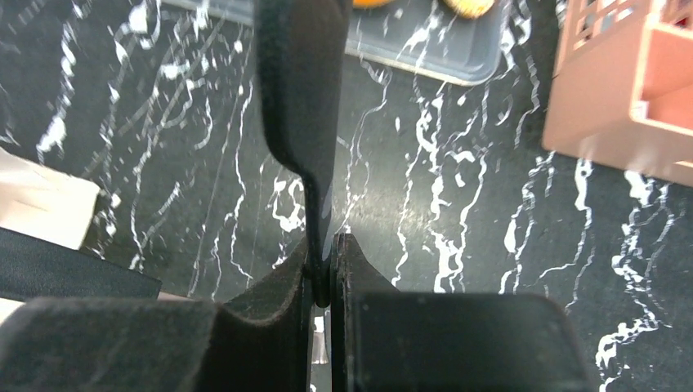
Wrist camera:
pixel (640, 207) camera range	30.6 centimetres
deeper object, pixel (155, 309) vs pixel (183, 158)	Pixel (183, 158)
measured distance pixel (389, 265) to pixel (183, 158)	18.3 centimetres
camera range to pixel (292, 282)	9.0 centimetres
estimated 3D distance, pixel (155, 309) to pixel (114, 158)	28.9 centimetres
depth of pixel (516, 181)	29.8 centimetres
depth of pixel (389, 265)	28.4 centimetres
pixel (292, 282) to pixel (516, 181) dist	26.3 centimetres
